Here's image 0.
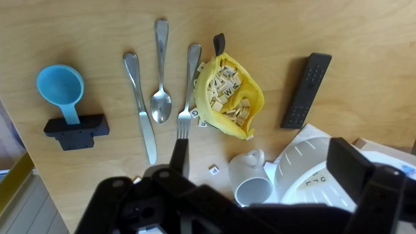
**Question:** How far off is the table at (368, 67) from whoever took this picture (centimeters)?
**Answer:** 55.2 cm or so.

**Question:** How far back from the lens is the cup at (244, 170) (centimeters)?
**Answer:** The depth is 54.5 cm.

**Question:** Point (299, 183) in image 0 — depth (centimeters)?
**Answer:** Looks like 48.7 cm.

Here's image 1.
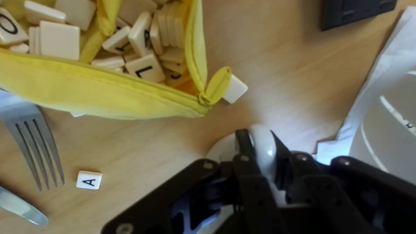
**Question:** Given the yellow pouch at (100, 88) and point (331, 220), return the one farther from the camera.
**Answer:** It's the yellow pouch at (100, 88).

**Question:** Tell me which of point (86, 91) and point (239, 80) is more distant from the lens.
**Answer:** Point (239, 80), it's more distant.

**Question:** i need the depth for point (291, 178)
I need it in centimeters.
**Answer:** Depth: 11.9 cm.

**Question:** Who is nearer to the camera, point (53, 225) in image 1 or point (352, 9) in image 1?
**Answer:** Should be point (352, 9) in image 1.

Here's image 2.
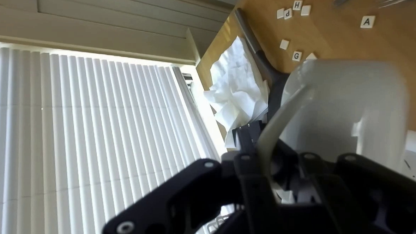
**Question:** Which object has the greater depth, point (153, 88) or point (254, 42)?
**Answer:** Point (153, 88) is more distant.

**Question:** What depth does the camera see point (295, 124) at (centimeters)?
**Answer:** About 14.9 cm from the camera.

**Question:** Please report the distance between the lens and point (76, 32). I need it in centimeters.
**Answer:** Roughly 78.1 cm.

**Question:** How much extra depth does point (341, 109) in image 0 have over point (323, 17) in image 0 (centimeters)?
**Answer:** 11.4 cm behind.

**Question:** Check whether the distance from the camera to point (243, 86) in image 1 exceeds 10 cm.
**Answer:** yep

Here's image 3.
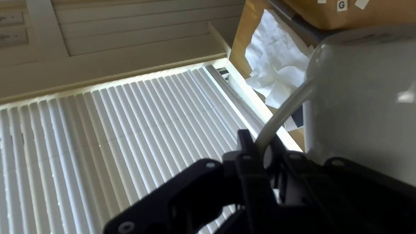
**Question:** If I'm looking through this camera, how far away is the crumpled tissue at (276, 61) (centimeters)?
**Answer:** I'd say 59.5 cm.

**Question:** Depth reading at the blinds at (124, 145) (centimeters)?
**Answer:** Estimated at 65.4 cm.

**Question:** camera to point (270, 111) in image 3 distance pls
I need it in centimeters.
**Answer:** It's 71.2 cm away.

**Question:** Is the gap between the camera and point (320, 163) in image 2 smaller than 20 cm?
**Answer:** yep

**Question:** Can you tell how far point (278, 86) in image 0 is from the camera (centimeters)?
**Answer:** Point (278, 86) in image 0 sits about 54.2 cm away.

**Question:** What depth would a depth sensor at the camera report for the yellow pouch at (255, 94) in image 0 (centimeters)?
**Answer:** 50.4 cm from the camera.

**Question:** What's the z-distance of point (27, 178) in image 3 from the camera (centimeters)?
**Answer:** Depth: 56.8 cm.

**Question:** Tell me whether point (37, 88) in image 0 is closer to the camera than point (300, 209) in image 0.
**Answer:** nope

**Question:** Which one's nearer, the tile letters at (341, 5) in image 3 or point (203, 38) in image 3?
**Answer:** Looks like the tile letters at (341, 5) in image 3.

